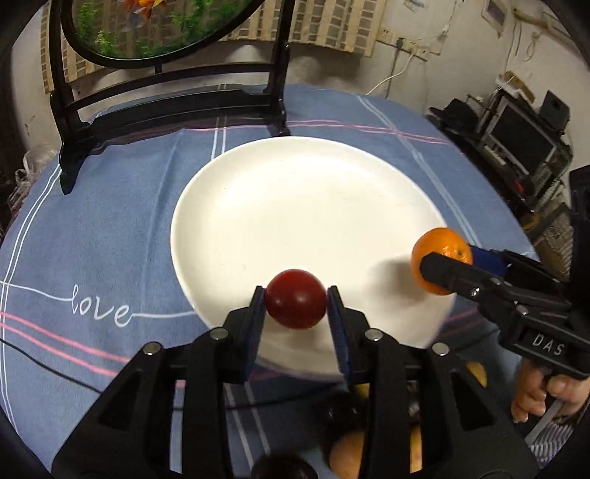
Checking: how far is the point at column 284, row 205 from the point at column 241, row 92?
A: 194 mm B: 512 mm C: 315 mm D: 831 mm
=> A
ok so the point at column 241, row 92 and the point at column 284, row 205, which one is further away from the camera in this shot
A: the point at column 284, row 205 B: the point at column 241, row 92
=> B
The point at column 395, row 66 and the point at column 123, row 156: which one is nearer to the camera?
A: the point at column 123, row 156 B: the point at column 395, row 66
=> A
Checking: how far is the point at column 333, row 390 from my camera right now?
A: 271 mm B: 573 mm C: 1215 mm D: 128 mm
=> D
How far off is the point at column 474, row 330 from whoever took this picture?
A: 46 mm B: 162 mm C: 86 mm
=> B
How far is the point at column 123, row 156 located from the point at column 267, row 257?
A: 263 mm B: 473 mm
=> A
